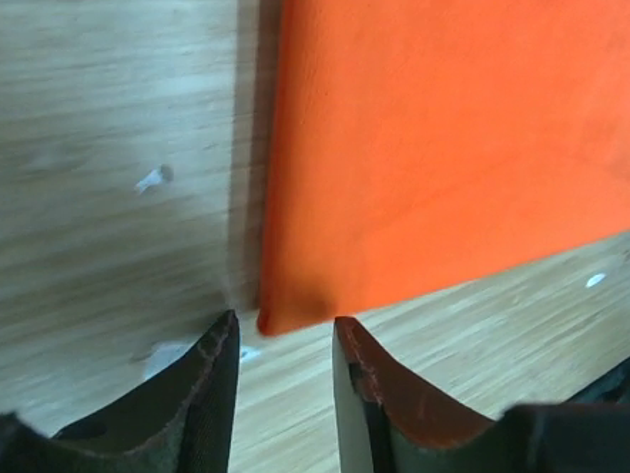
Tell me which of the surface at [451, 34] and the surface at [186, 455] is more distant from the lens. the surface at [451, 34]
Estimate depth: the surface at [448, 118]. 168 millimetres
Is the surface at [466, 154] nearer to the camera than the surface at [40, 429], or the other way round? the surface at [40, 429]
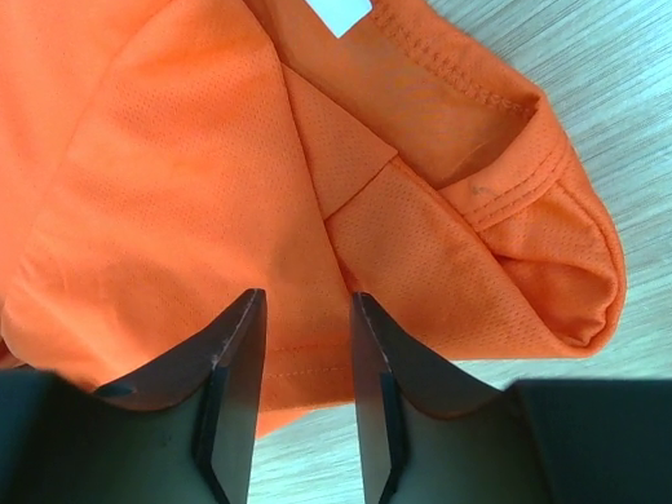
Tell me which of the surface at [664, 157] and the surface at [250, 235] is more distant from the lens. the surface at [250, 235]
Estimate depth: the surface at [410, 256]. 147 millimetres
Is the surface at [635, 357] nearer to the camera than the surface at [1, 147], or the other way round? the surface at [635, 357]
